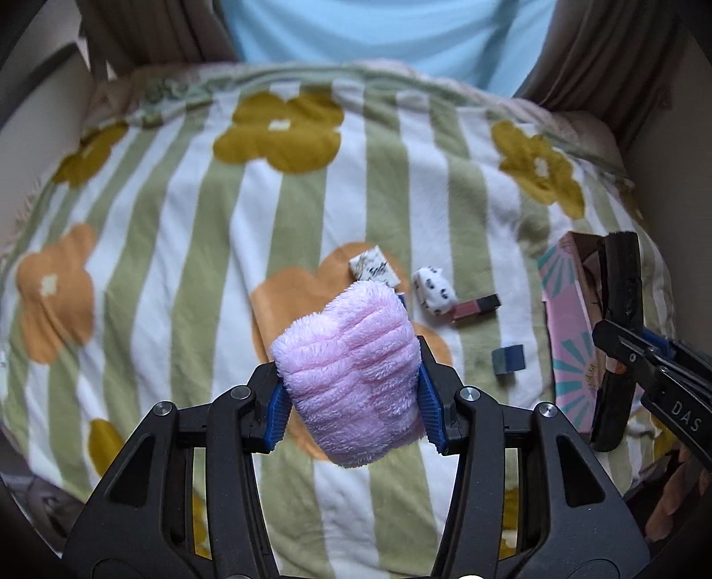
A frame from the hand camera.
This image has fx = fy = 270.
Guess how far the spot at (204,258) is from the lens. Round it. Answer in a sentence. The camera sees the spot at (204,258) at a depth of 14 in.
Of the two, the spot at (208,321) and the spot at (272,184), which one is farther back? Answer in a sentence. Of the spot at (208,321) and the spot at (272,184), the more distant from the viewpoint is the spot at (272,184).
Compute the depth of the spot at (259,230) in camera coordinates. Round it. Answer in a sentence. From the viewpoint of this photo, the spot at (259,230) is 15 in away.
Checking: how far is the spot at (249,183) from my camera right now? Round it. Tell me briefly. The depth of the spot at (249,183) is 16 in.
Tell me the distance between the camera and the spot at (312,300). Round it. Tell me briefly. The spot at (312,300) is at a depth of 14 in.
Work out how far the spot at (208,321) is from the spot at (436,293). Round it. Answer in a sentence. The spot at (208,321) and the spot at (436,293) sit about 12 in from each other.
